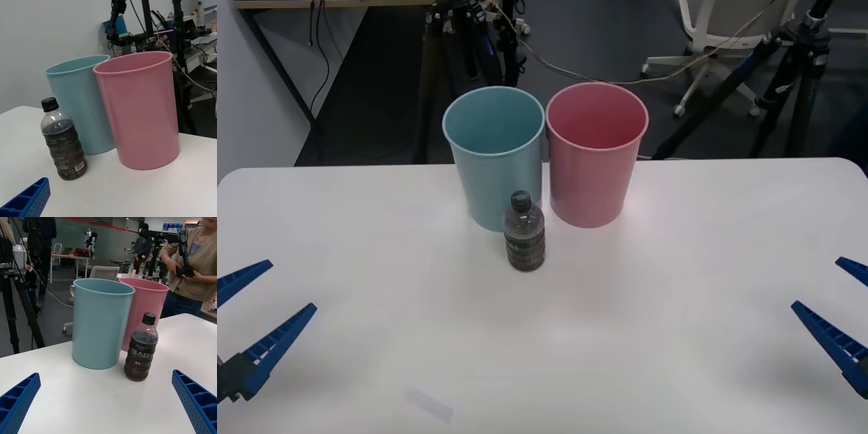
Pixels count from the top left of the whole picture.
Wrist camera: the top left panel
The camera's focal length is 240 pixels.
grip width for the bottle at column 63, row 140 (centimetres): 6.8
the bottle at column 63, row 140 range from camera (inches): 19.2
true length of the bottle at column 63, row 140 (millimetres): 186
